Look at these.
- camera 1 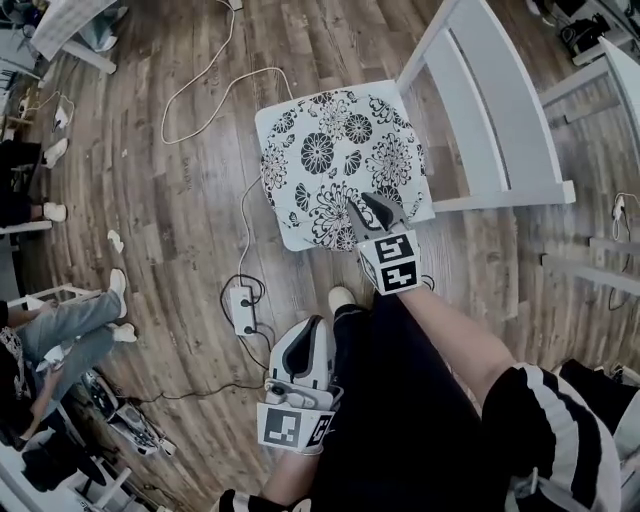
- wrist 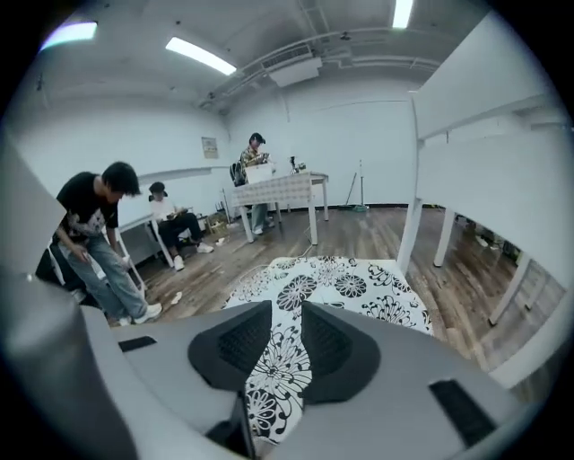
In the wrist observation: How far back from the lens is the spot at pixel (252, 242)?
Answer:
Approx. 182 centimetres.
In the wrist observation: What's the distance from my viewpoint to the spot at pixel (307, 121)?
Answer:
Approx. 230 centimetres.
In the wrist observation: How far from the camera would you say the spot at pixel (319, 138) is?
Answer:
Approx. 237 centimetres.
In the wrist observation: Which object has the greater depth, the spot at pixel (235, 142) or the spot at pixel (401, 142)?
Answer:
The spot at pixel (235, 142).
